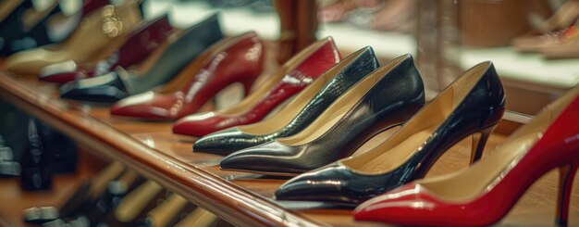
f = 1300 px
How far apart are the red patent leather shoe seen at 265,93 and the black patent leather shoe seen at 411,144 in real space, point to point? No need to be exact. Reply in plain English.
=> About 0.3 metres.
So how far away from us is the black patent leather shoe seen at 411,144 in this picture? No need to be exact. Reply in plain English.
=> 1.3 metres or so.
Give me a length estimate for the black patent leather shoe seen at 411,144. No need to be exact. Reply in plain English.
=> 0.2 metres or so.
